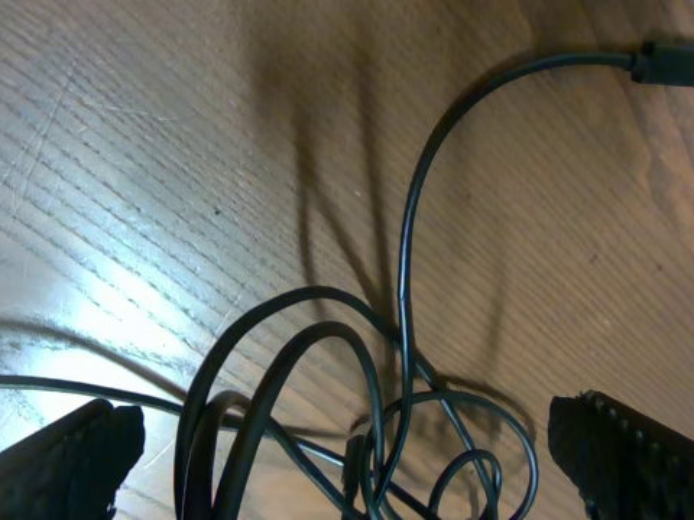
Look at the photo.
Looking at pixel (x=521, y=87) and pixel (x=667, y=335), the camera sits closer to pixel (x=521, y=87).
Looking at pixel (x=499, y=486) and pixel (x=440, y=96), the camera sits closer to pixel (x=440, y=96).
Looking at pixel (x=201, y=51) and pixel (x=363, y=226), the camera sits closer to pixel (x=201, y=51).
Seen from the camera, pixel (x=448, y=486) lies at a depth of 0.25 metres.
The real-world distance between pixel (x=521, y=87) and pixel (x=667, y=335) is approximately 0.16 metres.
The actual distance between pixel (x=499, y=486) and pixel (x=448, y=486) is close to 0.03 metres.
